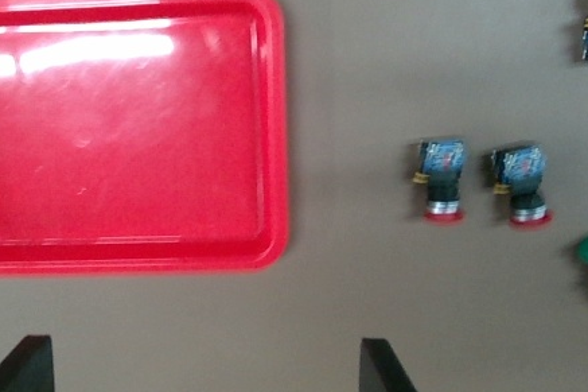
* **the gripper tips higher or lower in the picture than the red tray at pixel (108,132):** Lower.
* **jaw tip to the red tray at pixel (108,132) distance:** 38 centimeters.
